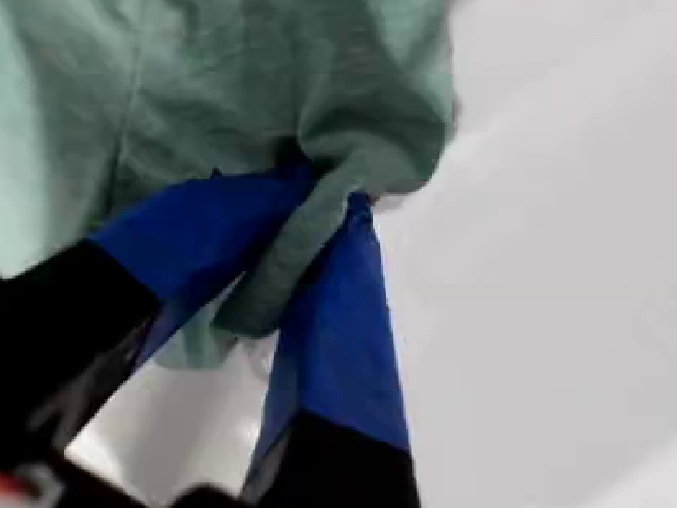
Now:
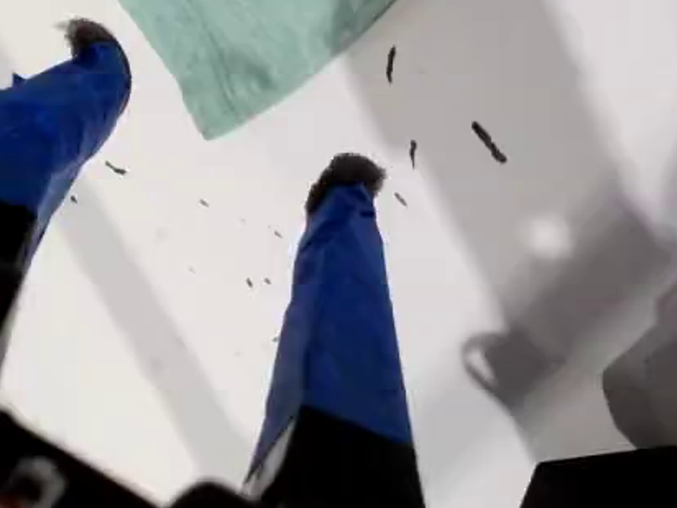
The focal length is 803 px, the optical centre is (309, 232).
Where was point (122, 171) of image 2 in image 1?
out of view
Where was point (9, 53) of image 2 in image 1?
out of view
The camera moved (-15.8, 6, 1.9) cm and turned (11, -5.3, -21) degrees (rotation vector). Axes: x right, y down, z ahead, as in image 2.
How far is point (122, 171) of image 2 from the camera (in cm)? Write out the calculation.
Match in image 1: out of view, so can't triangulate
Depth by eye ≈ 30.3 cm
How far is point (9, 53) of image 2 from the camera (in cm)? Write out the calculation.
Match in image 1: out of view, so can't triangulate
Depth by eye ≈ 30.9 cm
